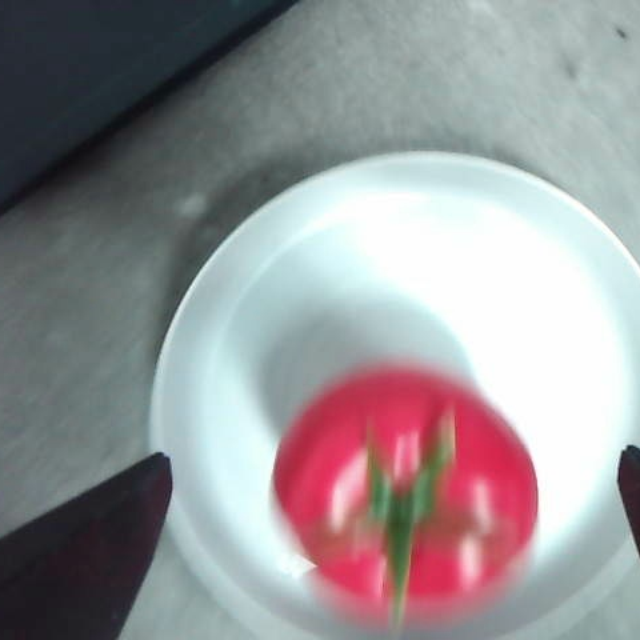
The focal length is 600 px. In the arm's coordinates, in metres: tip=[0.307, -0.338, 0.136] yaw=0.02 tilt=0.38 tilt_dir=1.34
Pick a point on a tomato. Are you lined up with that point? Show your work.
Tomato: at (407, 496)
Going straight down, the gripper lands at: (386, 431)
Offset right in the picture ≈ 0.005 m
Offset up in the picture ≈ -0.018 m
Picture right, in the arm's axes = (cos(yaw), sin(yaw)) = (cos(0.02), sin(0.02)) = (1.000, 0.020)
Picture up, in the arm's axes = (-sin(yaw), cos(yaw)) = (-0.020, 1.000)
Move = offset right · picture right + offset up · picture up = 0.005 · (1.000, 0.020) + (-0.018) · (-0.020, 1.000) = (0.005, -0.018) m
Target = tip + move = (0.307, -0.338) + (0.005, -0.018) = (0.312, -0.356) m
Length of the move = √(0.005² + (-0.018)²) = 0.019 m
Lined up (within 0.02 m)? 0.019 < 0.02, so yes
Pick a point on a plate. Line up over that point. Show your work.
Plate: at (494, 280)
Going straight down, the gripper lands at: (386, 431)
Offset right in the picture ≈ 0.044 m
Offset up in the picture ≈ 0.045 m
Picture right, in the arm's axes = (cos(yaw), sin(yaw)) = (cos(0.02), sin(0.02)) = (1.000, 0.020)
Picture up, in the arm's axes = (-sin(yaw), cos(yaw)) = (-0.020, 1.000)
Move = offset right · picture right + offset up · picture up = 0.044 · (1.000, 0.020) + 0.045 · (-0.020, 1.000) = (0.043, 0.046) m
Target = tip + move = (0.307, -0.338) + (0.043, 0.046) = (0.350, -0.292) m
Length of the move = √(0.043² + 0.046²) = 0.063 m
Lined up before moving (within 0.02 m)? 0.063 ≥ 0.02, so no
